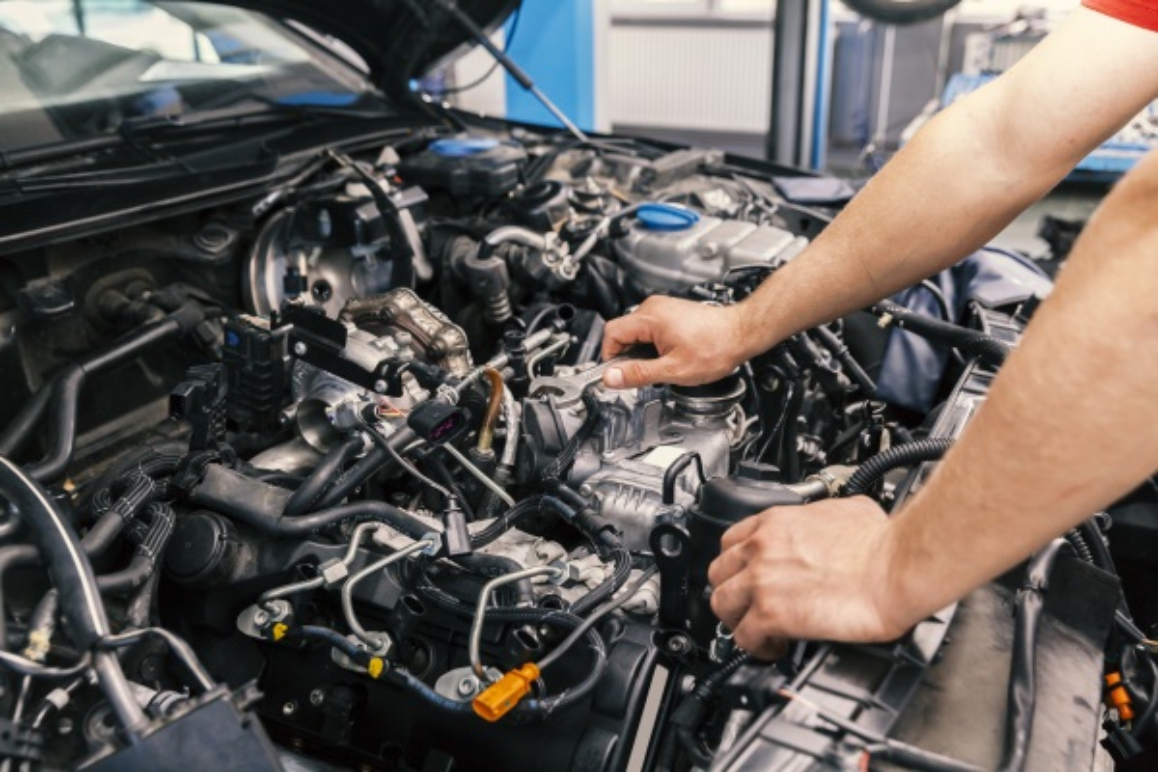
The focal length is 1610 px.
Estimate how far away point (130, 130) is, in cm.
162.3
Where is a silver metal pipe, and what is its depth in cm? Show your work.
Location: (483, 610)
Edge pixels: (471, 668), (525, 568)
Span in pixels = sqrt((525 - 471)**2 + (668 - 568)**2) = 114 px
Physical span ~ 8.3 cm
Distance from the camera = focal length * physical span / span in pixels = 1610 * 8.3 / 114 = 117.2 cm
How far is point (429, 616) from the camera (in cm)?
124.9
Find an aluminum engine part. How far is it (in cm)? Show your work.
Location: (637, 446)
Edge pixels: (527, 450), (738, 442)
Span in pixels = sqrt((738 - 527)**2 + (450 - 442)**2) = 211 px
Physical span ~ 18.5 cm
Distance from the camera = focal length * physical span / span in pixels = 1610 * 18.5 / 211 = 141.2 cm
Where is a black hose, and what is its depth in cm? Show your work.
Location: (273, 508)
Edge pixels: (190, 493), (431, 529)
Span in pixels = sqrt((431 - 190)**2 + (529 - 493)**2) = 244 px
Physical span ~ 19.8 cm
Distance from the camera = focal length * physical span / span in pixels = 1610 * 19.8 / 244 = 130.6 cm
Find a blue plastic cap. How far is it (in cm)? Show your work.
Location: (462, 147)
Edge pixels: (431, 149), (496, 143)
Span in pixels = sqrt((496 - 431)**2 + (149 - 143)**2) = 65 px
Physical span ~ 7.6 cm
Distance from the camera = focal length * physical span / span in pixels = 1610 * 7.6 / 65 = 188.2 cm
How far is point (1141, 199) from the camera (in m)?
0.95
